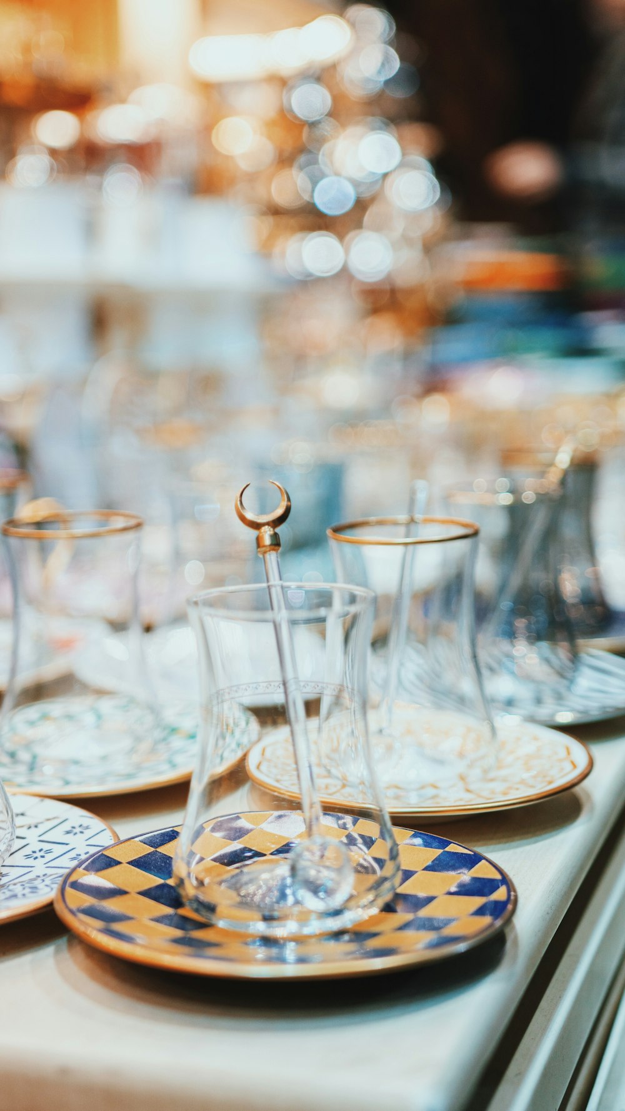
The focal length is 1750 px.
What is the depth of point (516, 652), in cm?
71.7
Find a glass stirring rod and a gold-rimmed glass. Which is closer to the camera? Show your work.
Glass stirring rod: pixel (318, 849), depth ≈ 48.2 cm
Gold-rimmed glass: pixel (422, 651), depth ≈ 61.8 cm
Compare the depths: 48.2 < 61.8
Answer: glass stirring rod
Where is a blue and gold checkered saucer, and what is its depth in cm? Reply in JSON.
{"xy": [185, 941], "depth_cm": 45.3}
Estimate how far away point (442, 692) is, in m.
0.61
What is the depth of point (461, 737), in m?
0.60
